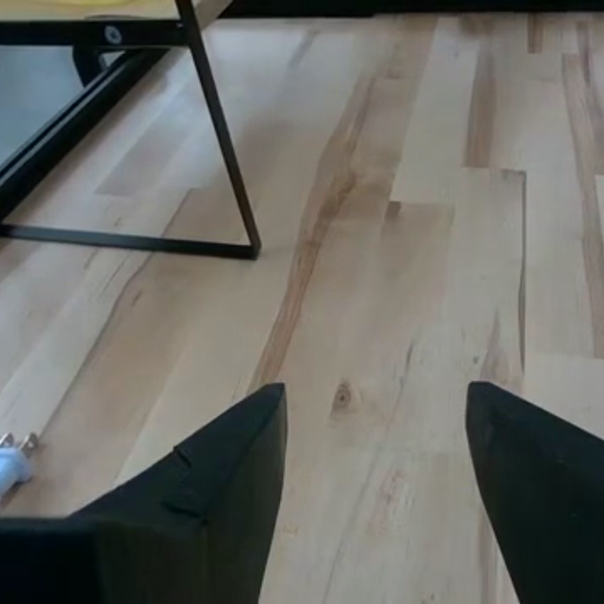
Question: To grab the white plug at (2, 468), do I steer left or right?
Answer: left

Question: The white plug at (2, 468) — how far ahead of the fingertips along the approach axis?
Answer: about 9.9 centimetres

